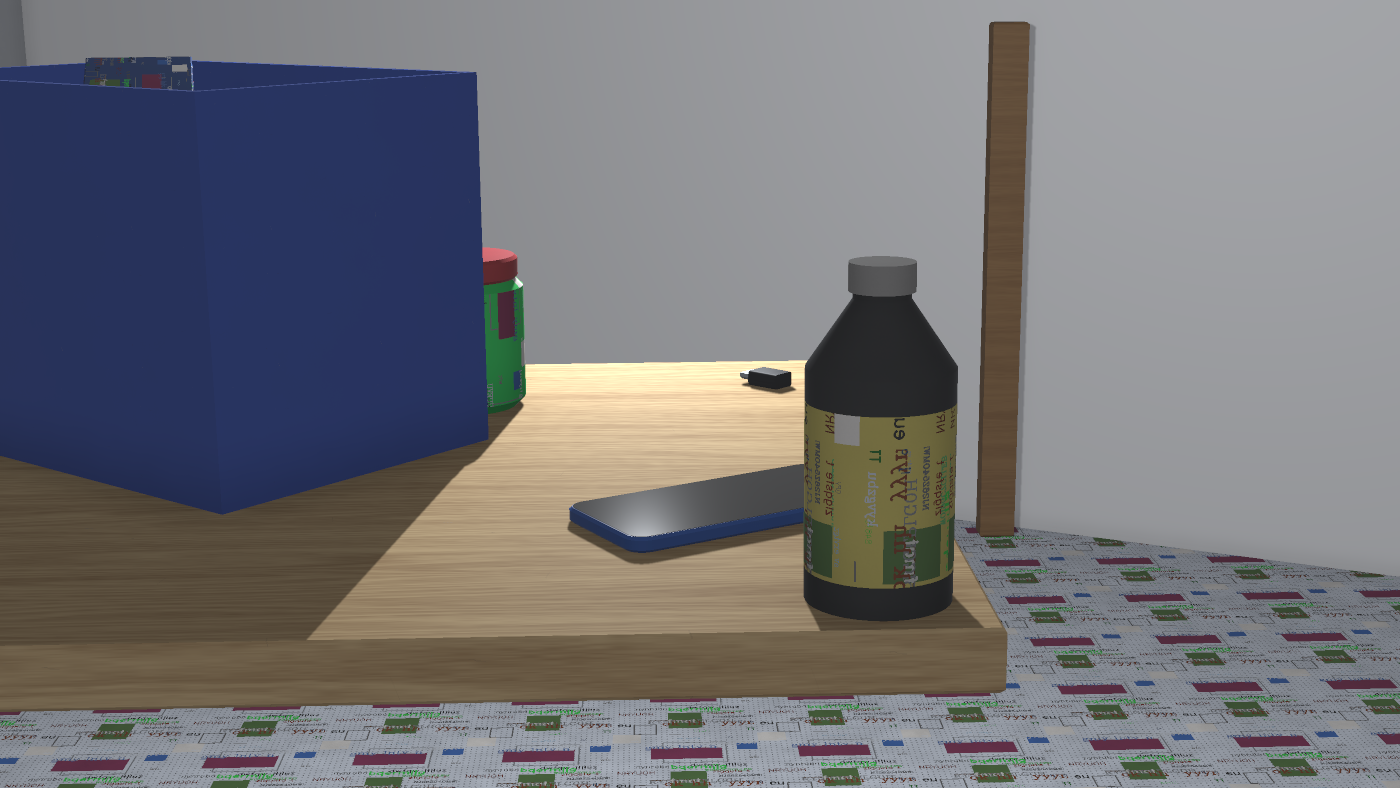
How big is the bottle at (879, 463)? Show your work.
Real size ~ 15.8 cm
Edge pixels: (879, 620), (881, 256)
Size in the image = sqrt((881 - 879)**2 + (620 - 256)**2) = 364 px
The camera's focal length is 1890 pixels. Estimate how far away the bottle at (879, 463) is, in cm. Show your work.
Distance = focal length * real size / size in the image = 1890 * 15.8 / 364 = 82.0 cm
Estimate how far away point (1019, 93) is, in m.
3.701
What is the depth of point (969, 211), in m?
3.878
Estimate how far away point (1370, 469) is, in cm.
362.0
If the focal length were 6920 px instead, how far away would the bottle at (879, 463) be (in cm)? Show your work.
Distance = focal length * real size / size in the image = 6920 * 15.8 / 364 = 300.4 cm
